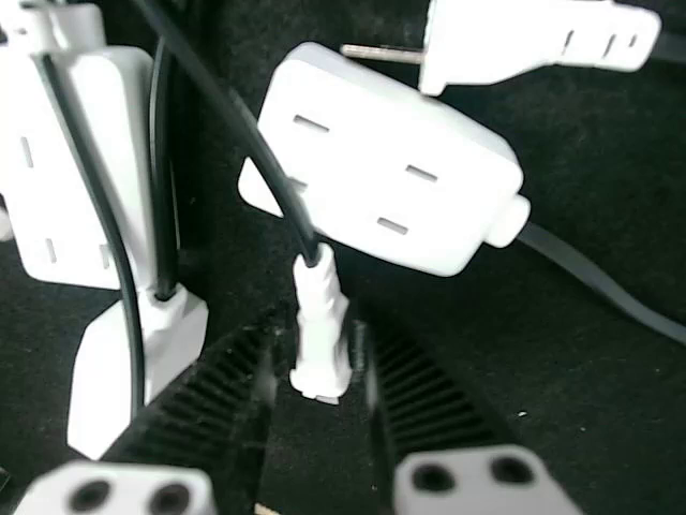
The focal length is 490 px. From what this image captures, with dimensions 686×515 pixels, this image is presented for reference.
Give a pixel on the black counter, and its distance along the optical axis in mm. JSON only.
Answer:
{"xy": [600, 428], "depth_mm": 154}

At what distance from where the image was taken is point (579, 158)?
4.34 inches

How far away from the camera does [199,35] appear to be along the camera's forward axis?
103 millimetres

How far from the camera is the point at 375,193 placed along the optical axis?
101mm

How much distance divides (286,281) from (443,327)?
0.152 ft

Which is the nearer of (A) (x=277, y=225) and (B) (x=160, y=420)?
(B) (x=160, y=420)

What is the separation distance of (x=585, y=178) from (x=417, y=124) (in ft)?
0.152

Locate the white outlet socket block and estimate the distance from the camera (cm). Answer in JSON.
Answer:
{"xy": [390, 200], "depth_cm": 10.1}

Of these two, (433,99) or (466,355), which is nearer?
(433,99)

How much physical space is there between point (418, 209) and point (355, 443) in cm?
10.2

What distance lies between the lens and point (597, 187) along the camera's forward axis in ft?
0.372

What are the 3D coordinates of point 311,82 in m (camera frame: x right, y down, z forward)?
(-0.005, -0.032, 0.092)

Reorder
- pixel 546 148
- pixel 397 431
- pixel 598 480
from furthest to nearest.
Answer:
1. pixel 598 480
2. pixel 546 148
3. pixel 397 431

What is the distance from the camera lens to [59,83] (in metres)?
0.094

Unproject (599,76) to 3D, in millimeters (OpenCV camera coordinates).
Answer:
(55, -36, 101)

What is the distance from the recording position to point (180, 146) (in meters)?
0.117

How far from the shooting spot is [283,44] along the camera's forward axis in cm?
10.3

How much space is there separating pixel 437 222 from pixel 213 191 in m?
0.056

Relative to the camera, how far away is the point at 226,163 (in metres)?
0.118
